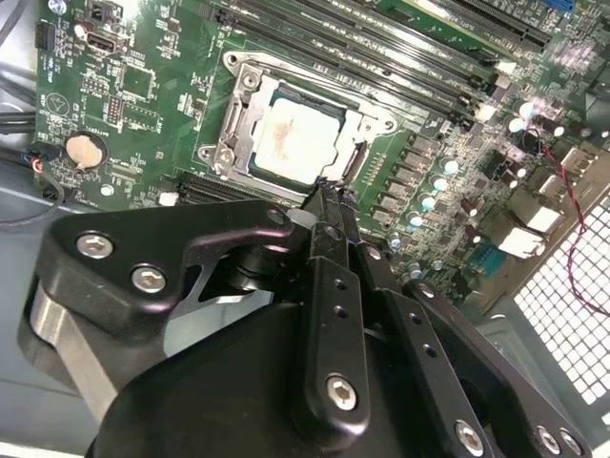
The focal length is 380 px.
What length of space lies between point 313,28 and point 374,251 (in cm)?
12.7

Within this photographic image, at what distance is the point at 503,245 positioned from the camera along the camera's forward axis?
22.9 centimetres

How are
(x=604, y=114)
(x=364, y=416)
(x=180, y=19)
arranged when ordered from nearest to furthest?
(x=364, y=416) < (x=180, y=19) < (x=604, y=114)

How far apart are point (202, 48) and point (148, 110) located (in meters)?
0.047

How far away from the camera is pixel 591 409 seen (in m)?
0.177

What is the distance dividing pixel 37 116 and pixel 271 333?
21.6 centimetres

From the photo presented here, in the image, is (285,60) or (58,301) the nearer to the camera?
(58,301)

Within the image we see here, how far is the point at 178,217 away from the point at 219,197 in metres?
0.153

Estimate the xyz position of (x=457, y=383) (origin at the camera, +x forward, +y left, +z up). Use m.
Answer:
(0.077, -0.032, -0.032)

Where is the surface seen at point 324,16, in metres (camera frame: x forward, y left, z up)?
(0.187, -0.011, 0.105)

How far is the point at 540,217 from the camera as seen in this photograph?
0.220 m

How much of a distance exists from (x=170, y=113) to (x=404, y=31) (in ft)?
0.439

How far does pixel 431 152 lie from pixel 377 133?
0.037 metres

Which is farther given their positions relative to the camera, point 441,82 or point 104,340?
point 441,82

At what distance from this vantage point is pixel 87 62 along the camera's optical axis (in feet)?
0.653

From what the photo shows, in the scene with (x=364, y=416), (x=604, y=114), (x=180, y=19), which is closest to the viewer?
(x=364, y=416)

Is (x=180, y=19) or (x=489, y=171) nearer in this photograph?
(x=180, y=19)

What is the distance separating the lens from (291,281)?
0.358 feet

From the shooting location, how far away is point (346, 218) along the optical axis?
142 mm

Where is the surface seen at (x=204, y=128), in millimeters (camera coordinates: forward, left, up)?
(218, 57, 57)

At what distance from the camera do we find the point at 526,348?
0.218 metres

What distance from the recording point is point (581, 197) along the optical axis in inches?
8.45

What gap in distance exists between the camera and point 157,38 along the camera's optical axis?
0.194 meters
